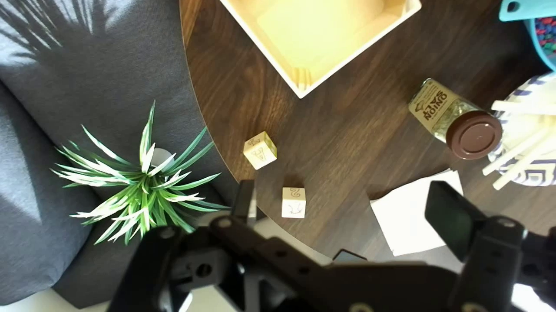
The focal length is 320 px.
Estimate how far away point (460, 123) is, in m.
0.28
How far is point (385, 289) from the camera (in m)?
0.09
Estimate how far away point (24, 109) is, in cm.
104.6
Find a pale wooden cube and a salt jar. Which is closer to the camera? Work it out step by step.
Pale wooden cube: pixel (293, 202), depth: about 41.6 cm
Salt jar: pixel (451, 117), depth: about 30.0 cm
Depths: 30.0 < 41.6
Answer: salt jar
